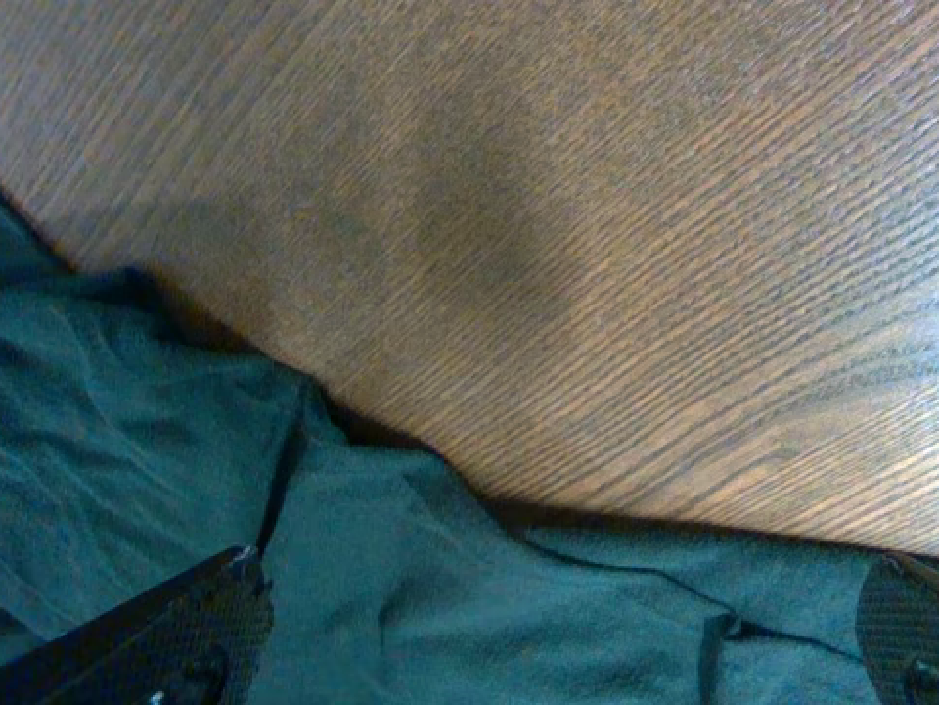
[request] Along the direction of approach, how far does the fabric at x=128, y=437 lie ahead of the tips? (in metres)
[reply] about 0.118 metres
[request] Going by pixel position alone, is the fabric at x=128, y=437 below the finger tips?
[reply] no
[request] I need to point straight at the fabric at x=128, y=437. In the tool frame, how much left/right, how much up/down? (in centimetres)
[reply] left by 15.5 centimetres / down by 5.0 centimetres
